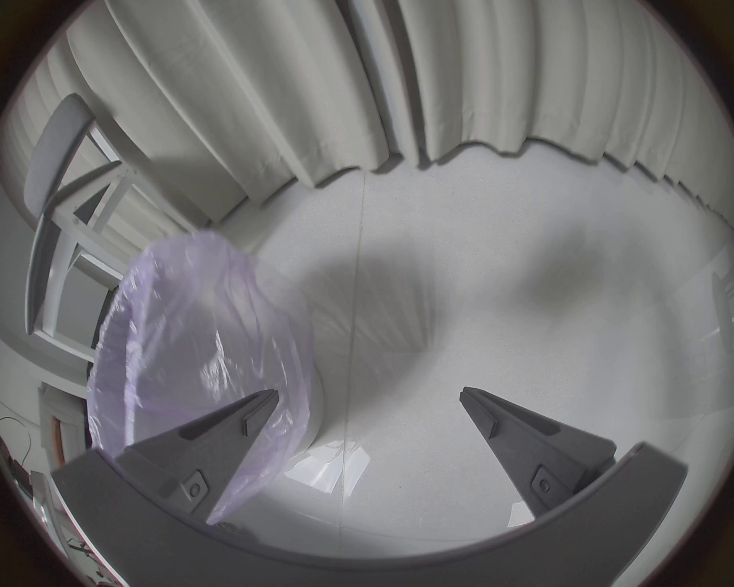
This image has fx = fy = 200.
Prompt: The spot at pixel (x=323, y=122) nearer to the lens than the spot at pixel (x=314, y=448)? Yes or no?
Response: No.

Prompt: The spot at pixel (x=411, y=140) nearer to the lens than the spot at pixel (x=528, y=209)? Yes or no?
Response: No.

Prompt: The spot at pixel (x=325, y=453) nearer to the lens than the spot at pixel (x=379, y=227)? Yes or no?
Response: Yes.

